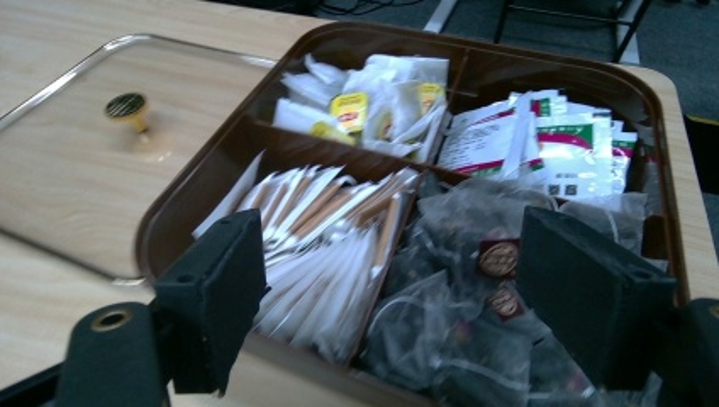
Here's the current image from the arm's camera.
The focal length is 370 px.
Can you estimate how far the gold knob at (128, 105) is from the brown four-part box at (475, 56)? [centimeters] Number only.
28.2
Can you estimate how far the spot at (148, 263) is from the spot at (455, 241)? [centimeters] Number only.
15.0
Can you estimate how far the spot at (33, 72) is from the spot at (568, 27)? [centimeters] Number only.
171.7
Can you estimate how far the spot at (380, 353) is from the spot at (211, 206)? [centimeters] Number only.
13.7
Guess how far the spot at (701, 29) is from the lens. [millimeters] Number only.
1503
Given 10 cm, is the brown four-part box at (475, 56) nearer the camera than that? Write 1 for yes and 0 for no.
0
